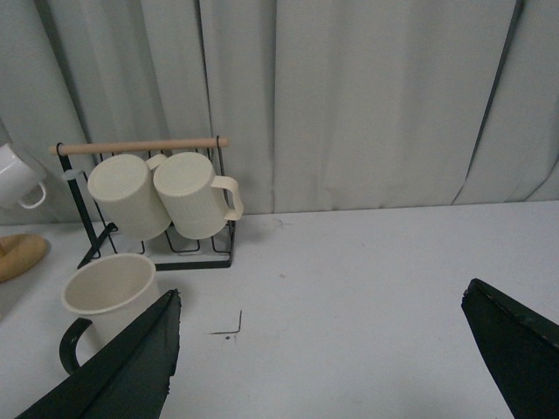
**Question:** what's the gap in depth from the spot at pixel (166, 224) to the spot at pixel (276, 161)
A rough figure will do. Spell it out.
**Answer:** ninety-five millimetres

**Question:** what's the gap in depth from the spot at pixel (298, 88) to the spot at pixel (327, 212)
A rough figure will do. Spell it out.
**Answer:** one hundred fifty-six millimetres

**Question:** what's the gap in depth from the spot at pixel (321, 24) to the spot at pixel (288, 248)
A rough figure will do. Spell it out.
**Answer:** one hundred four millimetres

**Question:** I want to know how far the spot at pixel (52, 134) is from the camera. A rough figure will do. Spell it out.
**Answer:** five hundred twenty-three millimetres

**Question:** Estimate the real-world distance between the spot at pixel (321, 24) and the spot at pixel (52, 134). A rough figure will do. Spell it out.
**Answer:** four hundred twenty-six millimetres

